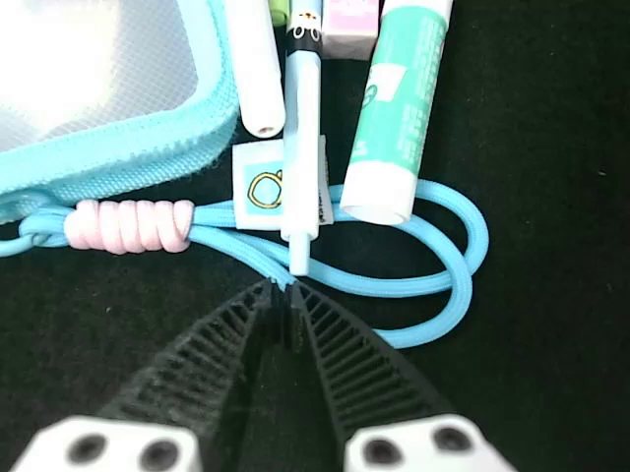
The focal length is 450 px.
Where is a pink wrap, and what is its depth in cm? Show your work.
Pixel: (127, 227)
Endpoints: (65, 227), (190, 227)
Size in the image = 190 − 65 = 125 px
Real size ≈ 3.5 cm
Depth = focal length × real size ÷ size in the image = 450 × 3.5 ÷ 125 = 12.6 cm
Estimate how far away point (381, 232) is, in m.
0.143
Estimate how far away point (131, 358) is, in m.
0.139
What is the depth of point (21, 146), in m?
0.143
